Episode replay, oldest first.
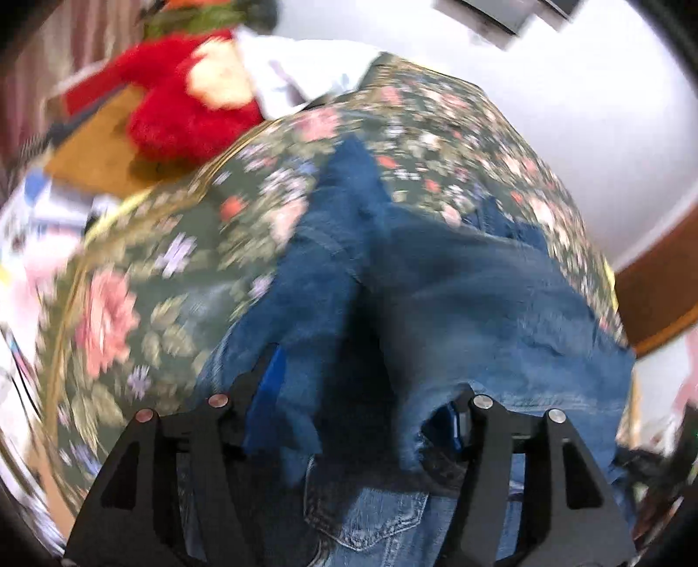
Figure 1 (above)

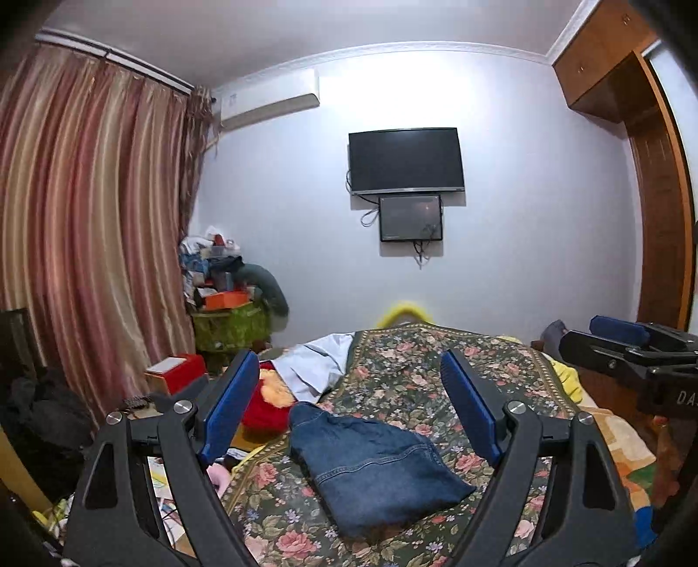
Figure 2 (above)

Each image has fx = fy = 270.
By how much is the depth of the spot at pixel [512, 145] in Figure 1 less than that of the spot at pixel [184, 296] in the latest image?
1.084 meters
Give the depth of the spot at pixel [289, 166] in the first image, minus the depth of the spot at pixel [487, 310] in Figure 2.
-1.477 meters
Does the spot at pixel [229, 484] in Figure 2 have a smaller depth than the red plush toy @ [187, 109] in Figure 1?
no
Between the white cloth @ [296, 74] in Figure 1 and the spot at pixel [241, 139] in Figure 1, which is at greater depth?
the white cloth @ [296, 74] in Figure 1
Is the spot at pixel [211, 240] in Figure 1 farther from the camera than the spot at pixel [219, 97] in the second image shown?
no
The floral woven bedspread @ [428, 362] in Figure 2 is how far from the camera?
0.886 meters
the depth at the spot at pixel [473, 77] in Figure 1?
0.956 meters
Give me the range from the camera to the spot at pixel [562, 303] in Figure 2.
1.522 meters
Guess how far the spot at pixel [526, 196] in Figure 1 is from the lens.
0.329 meters
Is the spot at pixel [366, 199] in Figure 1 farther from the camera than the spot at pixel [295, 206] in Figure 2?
no
